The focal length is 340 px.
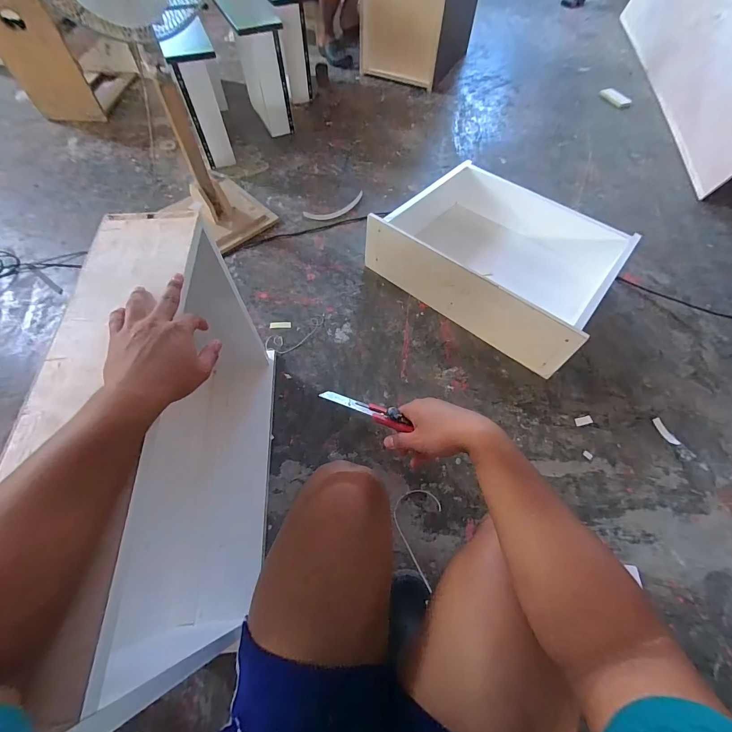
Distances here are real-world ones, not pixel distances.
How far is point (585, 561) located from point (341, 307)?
0.89 meters

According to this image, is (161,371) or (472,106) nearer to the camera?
(161,371)

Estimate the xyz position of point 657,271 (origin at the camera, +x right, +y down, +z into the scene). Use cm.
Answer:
(99.7, -32.4, 115.4)

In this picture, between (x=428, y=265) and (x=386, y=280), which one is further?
(x=386, y=280)

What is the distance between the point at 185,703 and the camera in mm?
622

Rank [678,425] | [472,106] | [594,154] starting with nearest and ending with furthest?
1. [678,425]
2. [594,154]
3. [472,106]

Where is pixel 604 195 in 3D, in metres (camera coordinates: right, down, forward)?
(0.952, -0.677, 1.346)

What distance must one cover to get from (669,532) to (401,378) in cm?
69.9

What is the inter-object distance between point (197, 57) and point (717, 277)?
6.397 ft

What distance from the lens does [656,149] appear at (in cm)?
156.9

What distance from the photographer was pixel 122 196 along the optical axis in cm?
132.8

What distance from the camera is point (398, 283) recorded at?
3.586 ft

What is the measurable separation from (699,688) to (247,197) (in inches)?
60.46

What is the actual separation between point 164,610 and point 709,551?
1.14m

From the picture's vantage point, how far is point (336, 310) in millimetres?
1061

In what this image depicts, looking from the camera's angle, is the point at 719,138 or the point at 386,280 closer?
the point at 386,280

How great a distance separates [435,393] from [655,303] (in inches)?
32.63

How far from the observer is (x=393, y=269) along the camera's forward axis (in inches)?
42.24

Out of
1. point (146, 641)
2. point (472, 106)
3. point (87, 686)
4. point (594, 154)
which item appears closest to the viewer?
point (87, 686)

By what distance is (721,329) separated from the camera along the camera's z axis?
1.03m

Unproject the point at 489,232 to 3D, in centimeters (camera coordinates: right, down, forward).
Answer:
(43.6, -46.9, 118.8)

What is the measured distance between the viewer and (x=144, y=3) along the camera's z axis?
0.73 metres

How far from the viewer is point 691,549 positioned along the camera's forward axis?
0.74 meters
